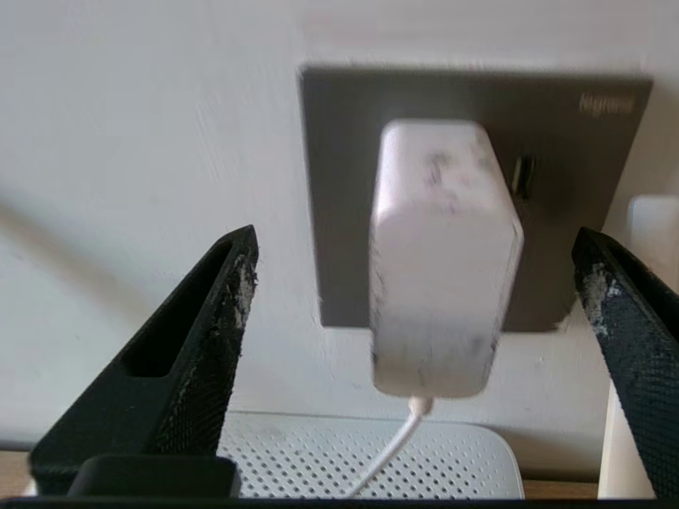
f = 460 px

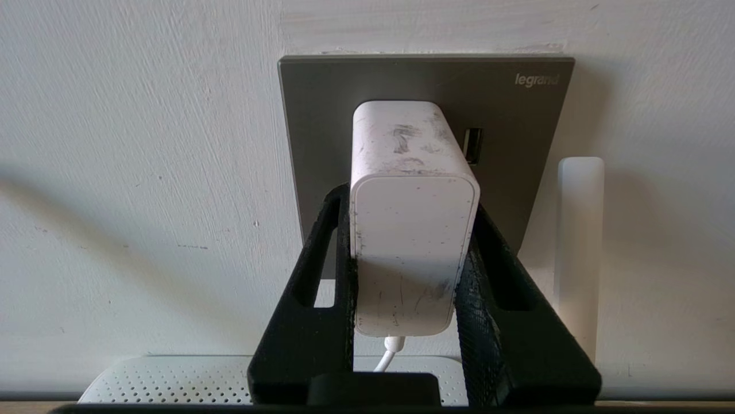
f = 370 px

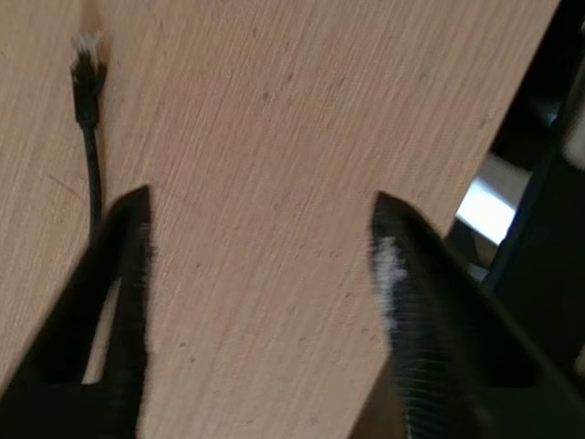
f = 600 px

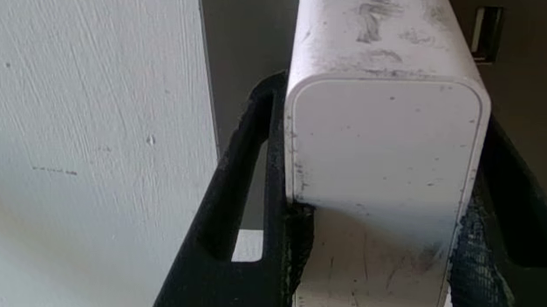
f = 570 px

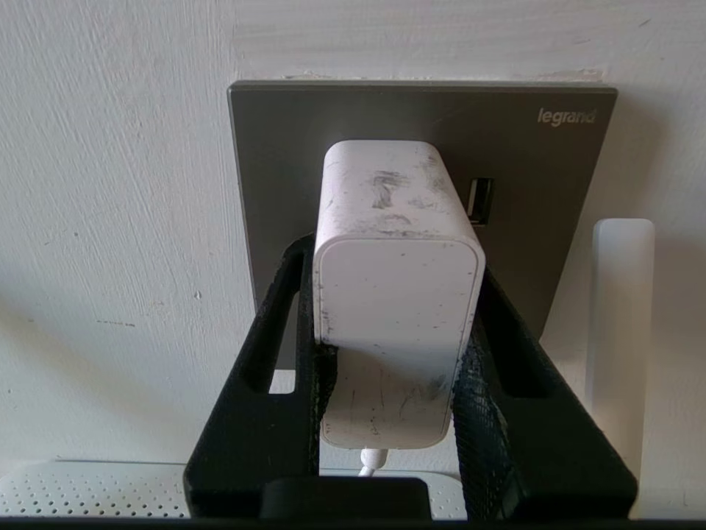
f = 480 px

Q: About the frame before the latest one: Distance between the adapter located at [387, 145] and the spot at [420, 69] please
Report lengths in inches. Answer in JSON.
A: {"result_in": 0.5}
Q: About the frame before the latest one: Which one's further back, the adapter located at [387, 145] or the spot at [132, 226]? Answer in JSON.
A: {"result": "spot at [132, 226]"}
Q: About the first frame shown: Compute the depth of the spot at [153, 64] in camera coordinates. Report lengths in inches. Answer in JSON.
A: {"result_in": 5.4}
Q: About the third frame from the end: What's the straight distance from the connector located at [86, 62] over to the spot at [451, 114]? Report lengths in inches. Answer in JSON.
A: {"result_in": 6.9}
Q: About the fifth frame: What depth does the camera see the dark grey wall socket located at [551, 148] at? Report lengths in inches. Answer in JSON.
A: {"result_in": 4.6}
